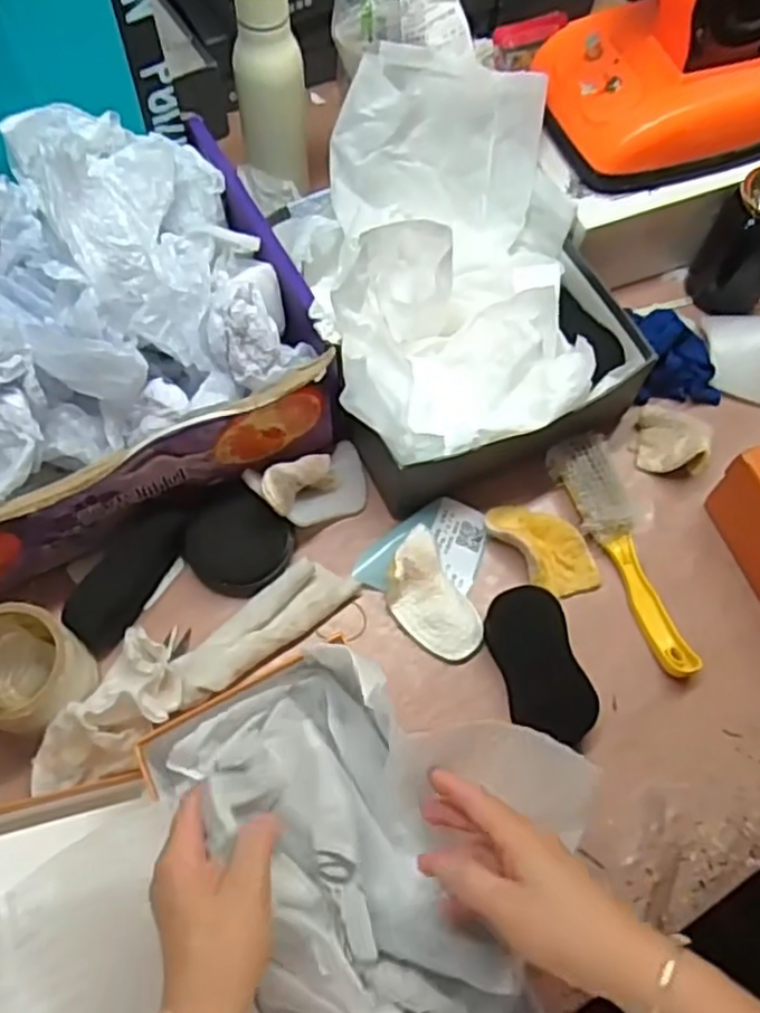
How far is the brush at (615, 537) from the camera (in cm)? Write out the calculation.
Edge pixels: (569, 440), (674, 678)
Real size across the line of sight ≈ 22.7 cm
Size in pixels = √((674 − 569)² + (678 − 440)²) = 260 px
Focal length ≈ 760 px
Depth = focal length × real size ÷ size in pixels = 760 × 22.7 ÷ 260 = 66.4 cm
